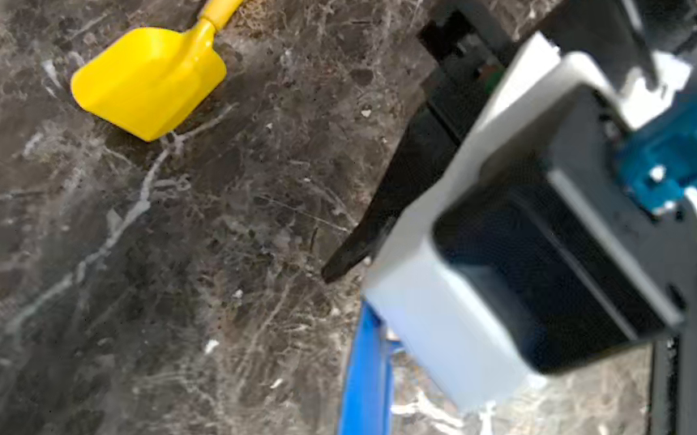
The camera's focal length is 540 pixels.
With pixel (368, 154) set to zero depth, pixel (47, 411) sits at -86 millimetres.
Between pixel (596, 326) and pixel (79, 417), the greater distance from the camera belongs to pixel (79, 417).
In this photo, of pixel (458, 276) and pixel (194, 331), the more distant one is pixel (194, 331).
